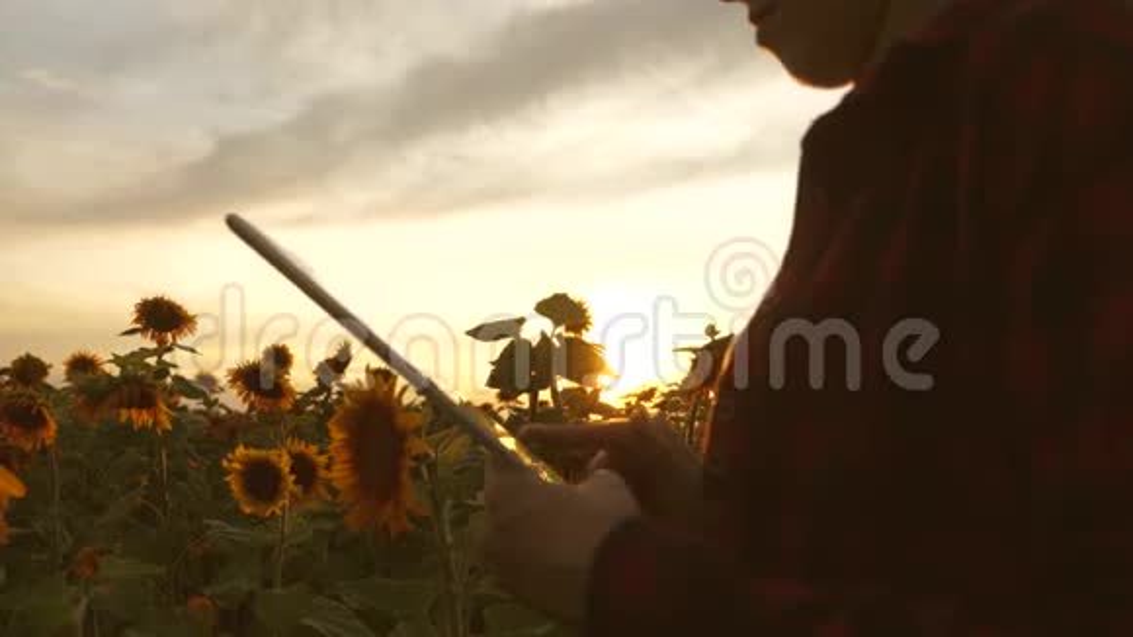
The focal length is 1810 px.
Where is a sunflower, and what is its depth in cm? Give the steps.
Position in the image: (376, 456)
Endpoints: (372, 376), (377, 528)
Span in the image = √((377 − 372)² + (528 − 376)²) = 152 px
Actual span ≈ 17.3 cm
Depth = focal length × actual span ÷ span in the image = 1810 × 17.3 ÷ 152 = 206.0 cm
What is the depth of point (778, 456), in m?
1.553
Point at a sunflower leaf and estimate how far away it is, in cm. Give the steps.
Position in the image: (387, 594)
Endpoints: (331, 593), (434, 598)
Span in the image = √((434 − 331)² + (598 − 593)²) = 103 px
Actual span ≈ 13.7 cm
Depth = focal length × actual span ÷ span in the image = 1810 × 13.7 ÷ 103 = 240.7 cm
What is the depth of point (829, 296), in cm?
153.7
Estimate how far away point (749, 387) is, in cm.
160.7
